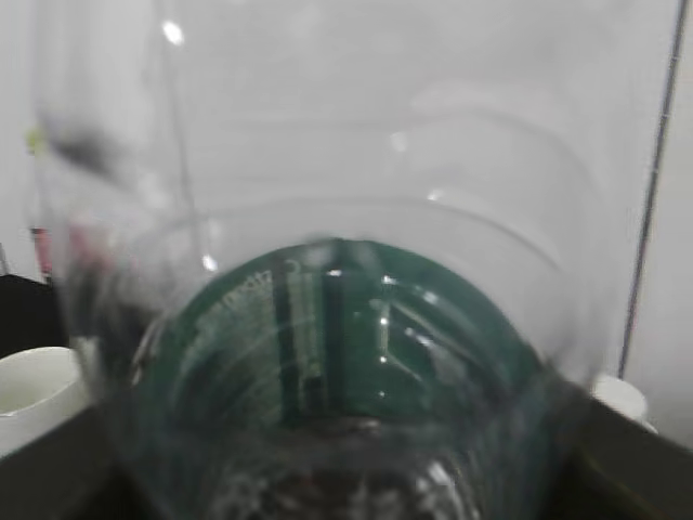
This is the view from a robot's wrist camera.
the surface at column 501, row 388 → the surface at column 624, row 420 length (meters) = 0.02
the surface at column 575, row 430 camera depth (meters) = 0.07
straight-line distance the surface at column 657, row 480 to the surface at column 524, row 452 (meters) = 0.02
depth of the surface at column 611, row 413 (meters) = 0.08
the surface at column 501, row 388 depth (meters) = 0.09
